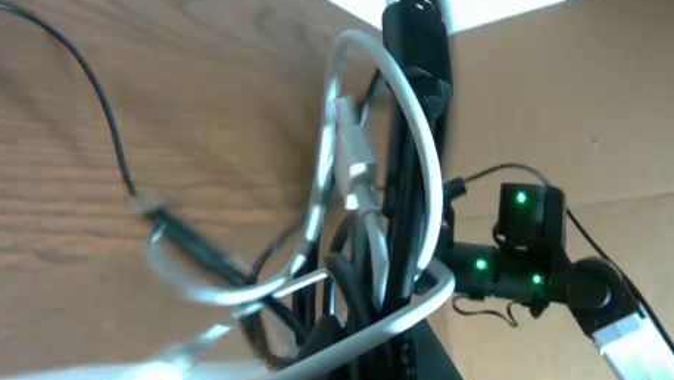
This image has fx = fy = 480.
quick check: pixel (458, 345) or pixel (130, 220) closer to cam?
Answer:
pixel (130, 220)
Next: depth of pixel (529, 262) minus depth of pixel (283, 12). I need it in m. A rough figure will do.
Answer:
-0.19
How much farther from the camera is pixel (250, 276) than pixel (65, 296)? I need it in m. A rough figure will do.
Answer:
0.18
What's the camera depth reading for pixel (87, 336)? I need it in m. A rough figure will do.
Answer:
0.39
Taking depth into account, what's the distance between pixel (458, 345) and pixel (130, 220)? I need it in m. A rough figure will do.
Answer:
0.86
